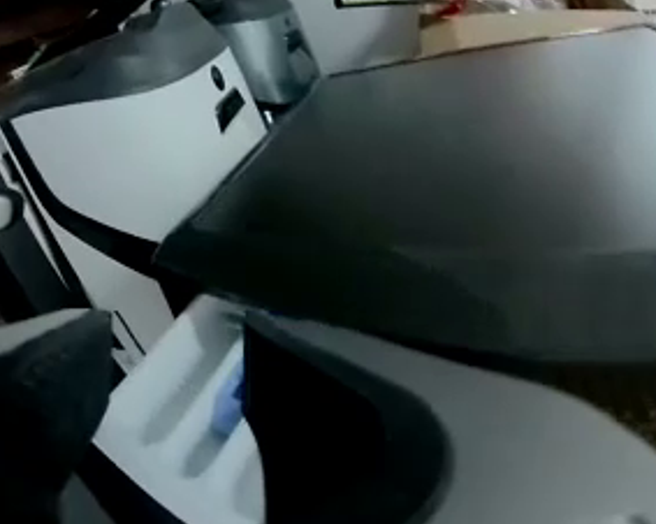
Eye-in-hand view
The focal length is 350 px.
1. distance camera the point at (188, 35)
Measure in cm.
49.7 cm
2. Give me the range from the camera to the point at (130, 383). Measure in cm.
25.5 cm
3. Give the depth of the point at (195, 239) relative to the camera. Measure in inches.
12.3 in
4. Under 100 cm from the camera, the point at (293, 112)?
Yes
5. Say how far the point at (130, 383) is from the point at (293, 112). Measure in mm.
441 mm
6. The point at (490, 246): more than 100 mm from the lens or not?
Yes
